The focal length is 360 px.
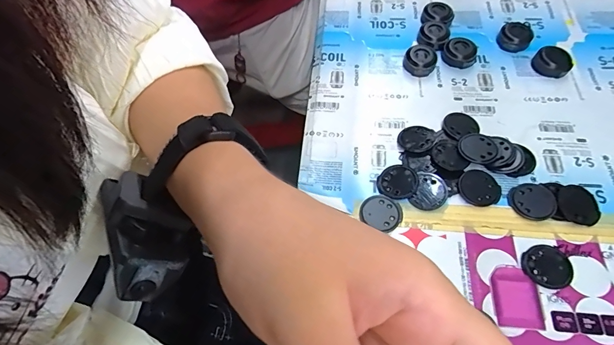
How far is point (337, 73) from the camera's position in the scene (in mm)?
343

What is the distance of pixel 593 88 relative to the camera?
1.037ft

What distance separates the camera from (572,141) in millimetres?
288

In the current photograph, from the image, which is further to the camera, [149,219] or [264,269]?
[149,219]

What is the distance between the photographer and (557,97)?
310 millimetres

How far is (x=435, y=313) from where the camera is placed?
0.323 feet

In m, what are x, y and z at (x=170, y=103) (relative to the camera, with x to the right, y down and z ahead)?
(-0.094, -0.048, 0.246)

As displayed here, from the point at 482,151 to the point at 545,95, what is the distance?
0.306 feet

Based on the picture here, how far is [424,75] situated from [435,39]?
0.040 metres

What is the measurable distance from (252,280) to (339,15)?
0.353 meters

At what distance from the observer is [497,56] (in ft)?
1.118

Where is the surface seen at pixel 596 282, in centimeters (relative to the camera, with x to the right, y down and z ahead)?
(19.1, 7.2, 23.6)

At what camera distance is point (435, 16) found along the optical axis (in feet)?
1.178

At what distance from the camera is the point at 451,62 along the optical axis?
336 millimetres

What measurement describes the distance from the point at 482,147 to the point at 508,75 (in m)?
0.095

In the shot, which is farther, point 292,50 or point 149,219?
point 292,50

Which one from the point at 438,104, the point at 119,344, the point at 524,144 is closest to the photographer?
the point at 119,344

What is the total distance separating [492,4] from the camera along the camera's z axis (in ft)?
1.237

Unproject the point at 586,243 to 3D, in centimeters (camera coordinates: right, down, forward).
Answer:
(19.4, 4.9, 24.9)

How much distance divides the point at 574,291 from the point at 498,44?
0.761 ft

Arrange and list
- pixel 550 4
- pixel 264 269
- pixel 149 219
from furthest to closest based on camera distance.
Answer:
pixel 550 4, pixel 149 219, pixel 264 269

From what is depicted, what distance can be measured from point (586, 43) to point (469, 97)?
139mm

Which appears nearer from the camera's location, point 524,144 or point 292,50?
point 524,144
